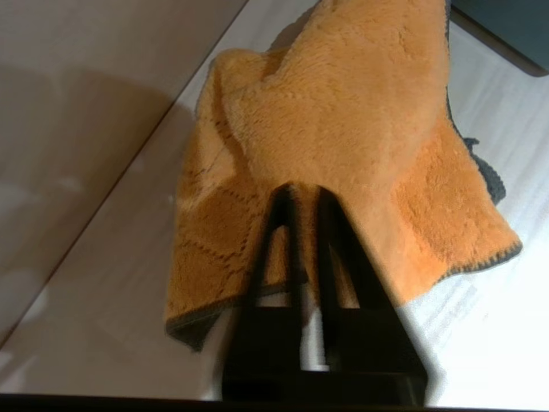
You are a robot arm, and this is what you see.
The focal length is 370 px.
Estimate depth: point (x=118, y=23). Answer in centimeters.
13.4 cm.
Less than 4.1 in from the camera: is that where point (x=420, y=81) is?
No.
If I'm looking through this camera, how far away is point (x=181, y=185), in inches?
7.2 in.
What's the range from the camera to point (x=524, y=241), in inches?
8.3 in.
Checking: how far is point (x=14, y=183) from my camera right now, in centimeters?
13.3 cm.
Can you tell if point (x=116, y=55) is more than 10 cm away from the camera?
Yes.
